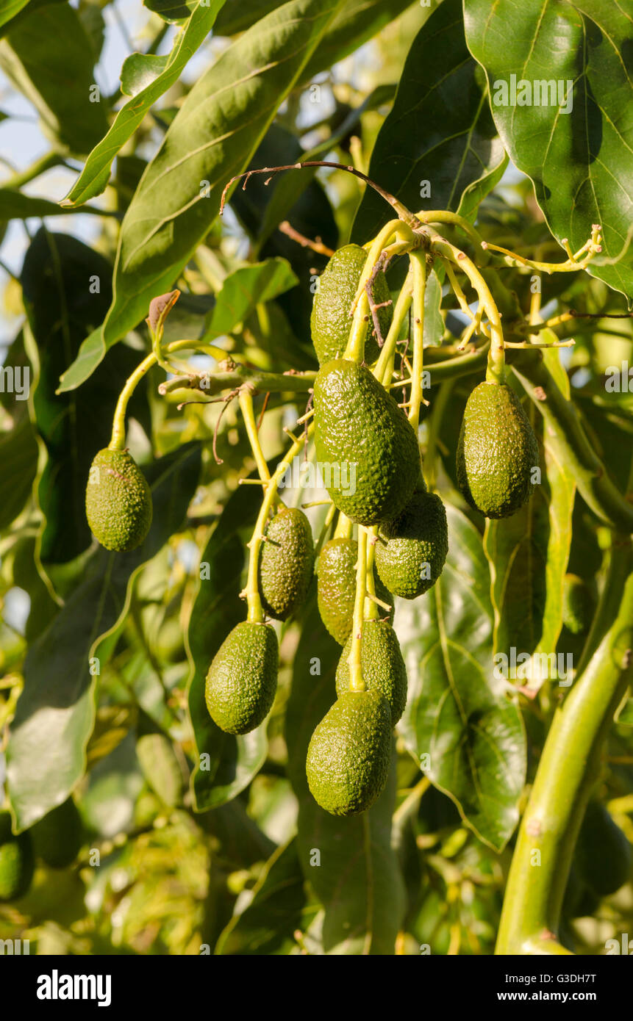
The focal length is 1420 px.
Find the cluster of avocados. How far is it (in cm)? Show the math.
Location: (368, 507)
Edge pixels: (315, 796), (384, 278)
Span in pixels = √((384 − 315)² + (796 − 278)²) = 523 px
Real span ≈ 27.4 cm
Depth = focal length × real span ÷ span in pixels = 1420 × 27.4 ÷ 523 = 74.4 cm
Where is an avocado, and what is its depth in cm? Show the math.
Location: (363, 444)
Edge pixels: (337, 358), (386, 520)
Span in pixels = √((386 − 337)² + (520 − 358)²) = 169 px
Real span ≈ 8.2 cm
Depth = focal length × real span ÷ span in pixels = 1420 × 8.2 ÷ 169 = 68.9 cm
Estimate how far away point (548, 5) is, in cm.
86.6
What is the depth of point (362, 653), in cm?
75.7
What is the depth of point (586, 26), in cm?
86.0
